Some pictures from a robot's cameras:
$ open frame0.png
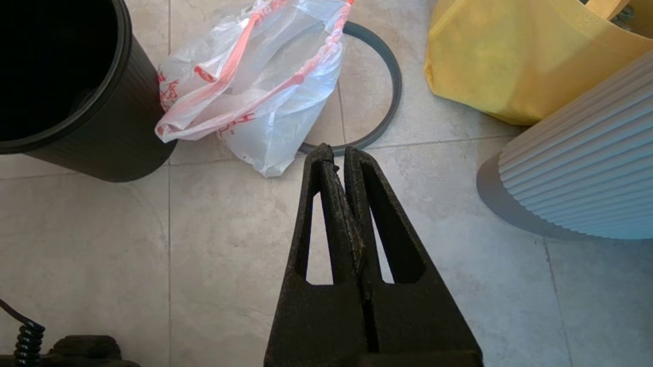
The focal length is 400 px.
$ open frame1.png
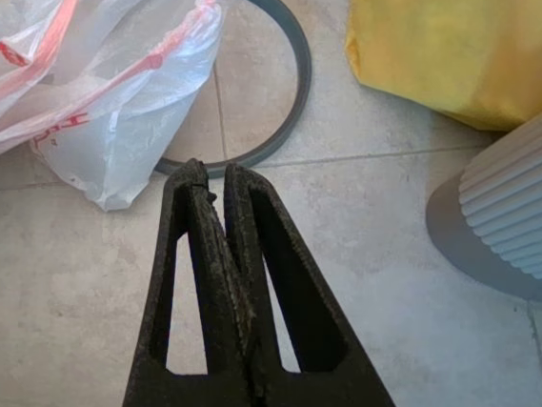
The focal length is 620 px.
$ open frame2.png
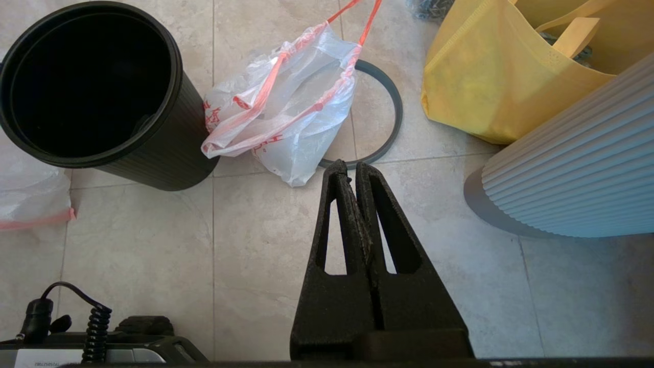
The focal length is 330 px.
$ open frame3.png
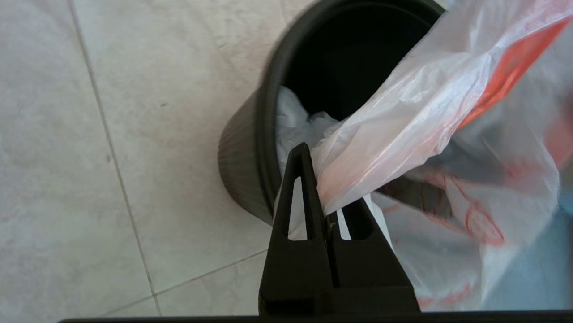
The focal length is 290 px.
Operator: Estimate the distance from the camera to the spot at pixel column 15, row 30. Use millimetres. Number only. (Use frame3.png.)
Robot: 337
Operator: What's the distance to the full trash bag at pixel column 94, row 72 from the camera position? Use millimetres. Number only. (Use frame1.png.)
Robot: 531
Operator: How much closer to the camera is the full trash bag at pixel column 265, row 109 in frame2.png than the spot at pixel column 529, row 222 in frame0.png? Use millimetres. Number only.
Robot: 106
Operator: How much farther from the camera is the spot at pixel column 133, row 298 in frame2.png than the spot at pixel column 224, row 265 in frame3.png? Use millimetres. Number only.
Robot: 196
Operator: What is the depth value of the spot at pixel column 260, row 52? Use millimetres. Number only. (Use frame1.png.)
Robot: 721
